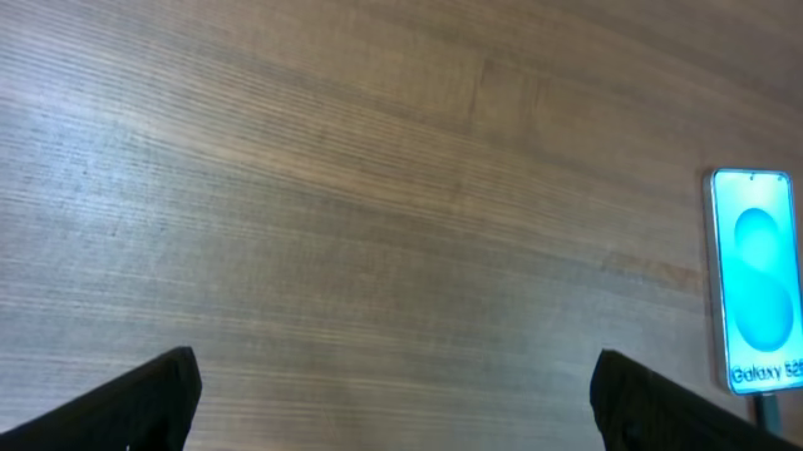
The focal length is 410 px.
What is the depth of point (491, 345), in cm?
21.8
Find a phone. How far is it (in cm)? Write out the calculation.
Position in the image: (754, 271)
Endpoints: (747, 169), (762, 392)
Apparent size = √((762 − 747)² + (392 − 169)²) = 224 px
True size ≈ 14.6 cm
Depth = focal length × true size ÷ apparent size = 410 × 14.6 ÷ 224 = 26.7 cm
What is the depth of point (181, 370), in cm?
8.7
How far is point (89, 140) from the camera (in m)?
0.18
